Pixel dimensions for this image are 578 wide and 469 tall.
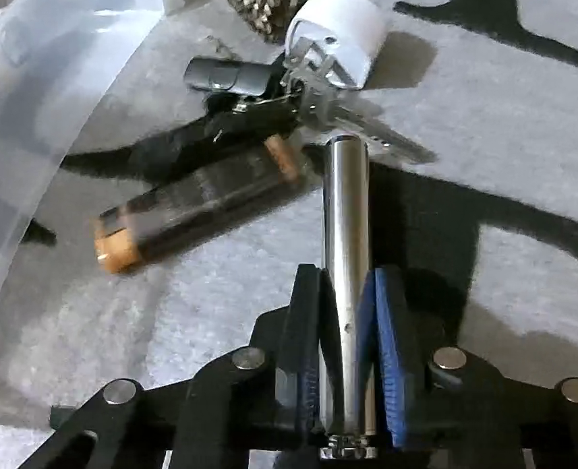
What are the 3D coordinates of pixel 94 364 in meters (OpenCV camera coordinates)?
(-0.066, 0.045, 0.126)

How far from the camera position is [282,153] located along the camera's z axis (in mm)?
145

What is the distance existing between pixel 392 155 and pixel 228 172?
6.1cm

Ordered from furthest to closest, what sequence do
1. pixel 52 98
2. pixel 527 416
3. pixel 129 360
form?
pixel 52 98 → pixel 129 360 → pixel 527 416

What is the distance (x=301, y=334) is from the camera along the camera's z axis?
0.312 feet

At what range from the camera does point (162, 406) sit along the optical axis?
0.079m

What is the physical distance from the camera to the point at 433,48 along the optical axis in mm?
179

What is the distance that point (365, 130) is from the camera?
0.519 ft

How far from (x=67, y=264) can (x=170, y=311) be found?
49 mm

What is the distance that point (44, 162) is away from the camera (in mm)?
156

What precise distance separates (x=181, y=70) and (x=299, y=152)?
0.266 feet

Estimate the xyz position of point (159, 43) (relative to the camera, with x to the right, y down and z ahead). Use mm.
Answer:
(-73, -100, 202)

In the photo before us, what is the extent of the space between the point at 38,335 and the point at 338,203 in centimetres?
12.0

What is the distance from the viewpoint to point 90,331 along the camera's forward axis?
0.132m

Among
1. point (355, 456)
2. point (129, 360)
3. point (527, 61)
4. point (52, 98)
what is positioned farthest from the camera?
point (527, 61)

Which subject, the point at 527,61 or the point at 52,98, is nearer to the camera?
the point at 52,98

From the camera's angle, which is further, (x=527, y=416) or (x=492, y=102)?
(x=492, y=102)

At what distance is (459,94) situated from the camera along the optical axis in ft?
0.540

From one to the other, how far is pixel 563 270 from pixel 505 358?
39mm

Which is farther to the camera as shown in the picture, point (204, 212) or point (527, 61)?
point (527, 61)

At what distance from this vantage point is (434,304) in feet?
0.408

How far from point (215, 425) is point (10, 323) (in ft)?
0.385

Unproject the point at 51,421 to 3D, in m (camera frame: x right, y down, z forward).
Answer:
(-0.083, 0.066, 0.117)
